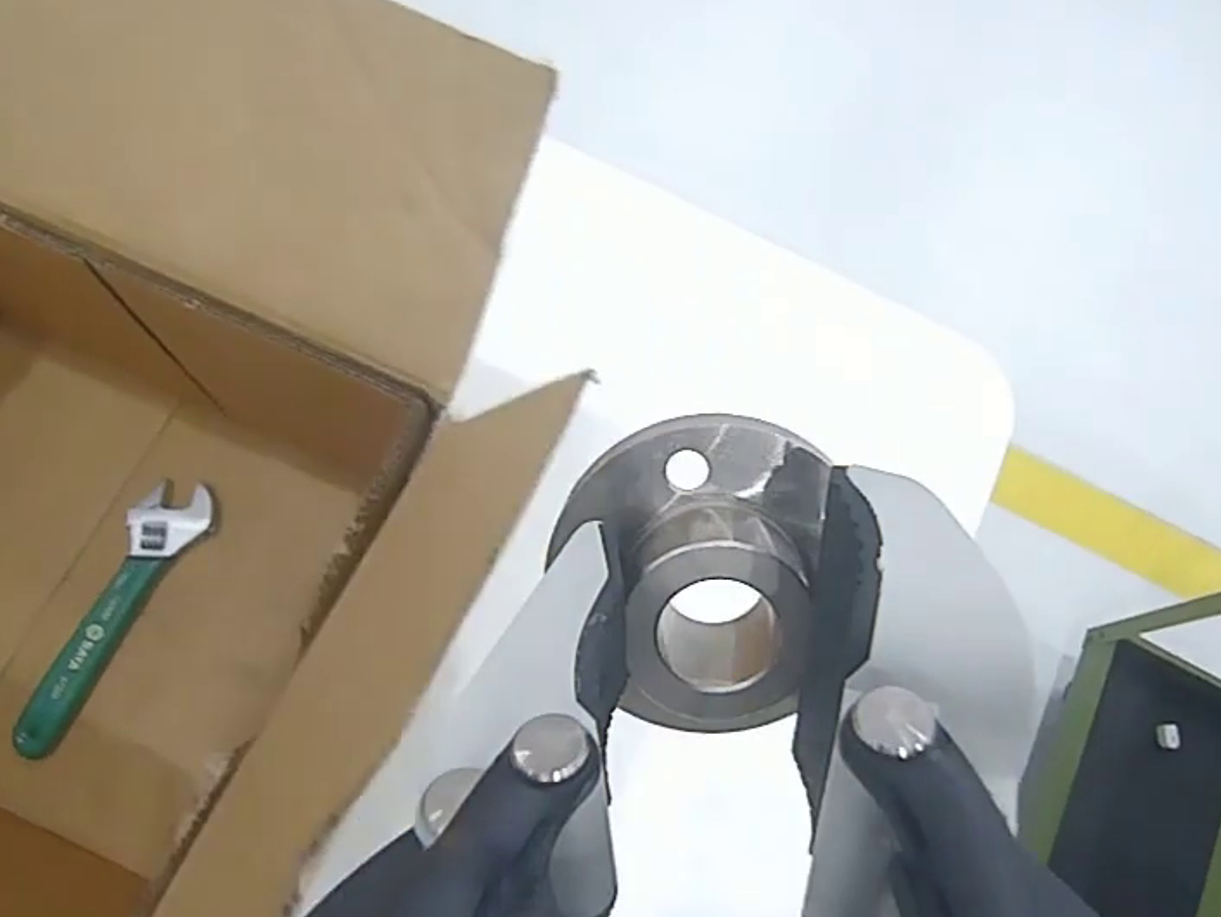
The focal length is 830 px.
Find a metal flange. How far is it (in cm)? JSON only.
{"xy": [678, 478], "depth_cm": 12.8}
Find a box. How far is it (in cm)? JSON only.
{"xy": [175, 96], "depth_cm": 28.8}
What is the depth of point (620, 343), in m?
0.52
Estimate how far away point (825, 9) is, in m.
1.49
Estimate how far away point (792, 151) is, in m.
1.38
